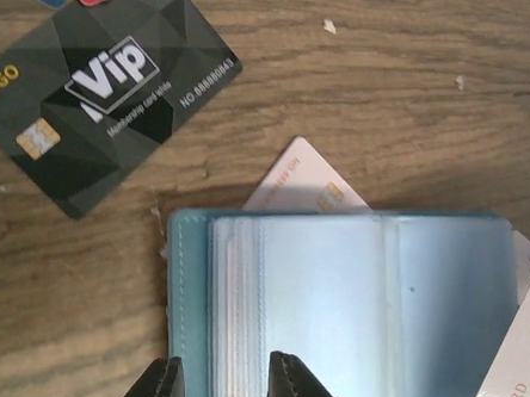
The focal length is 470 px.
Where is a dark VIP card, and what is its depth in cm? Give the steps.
Location: (104, 81)
Edges: (47, 21), (156, 147)
Size in pixels = sqrt((156 - 47)^2 + (147 - 21)^2) = 167 px
Physical size ≈ 5.3 cm
Distance from the camera = focal length * physical size / size in pixels = 470 * 5.3 / 167 = 14.9 cm
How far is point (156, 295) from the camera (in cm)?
15.7
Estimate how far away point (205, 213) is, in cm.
15.4
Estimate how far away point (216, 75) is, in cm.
17.2
